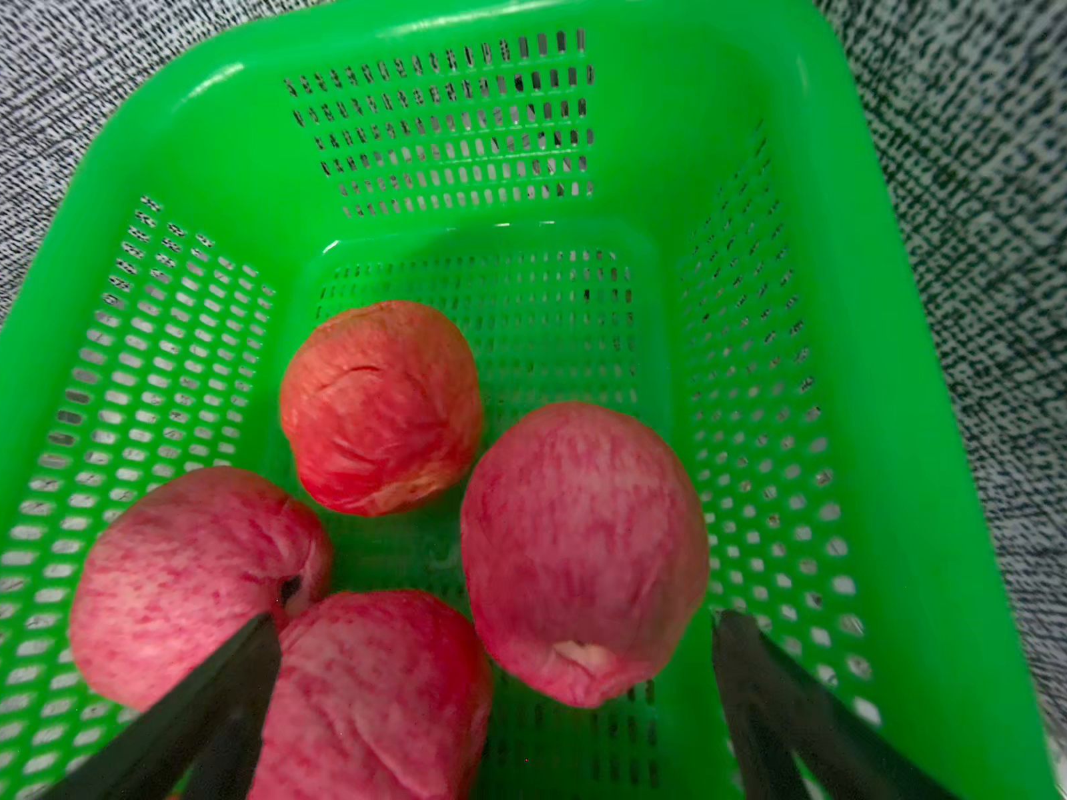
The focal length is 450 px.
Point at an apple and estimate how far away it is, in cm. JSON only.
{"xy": [579, 548], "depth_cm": 11.5}
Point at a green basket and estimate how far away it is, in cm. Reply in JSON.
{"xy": [427, 124], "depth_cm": 19.9}
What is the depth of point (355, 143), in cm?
21.0
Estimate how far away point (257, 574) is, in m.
0.140
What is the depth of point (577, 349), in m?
0.210
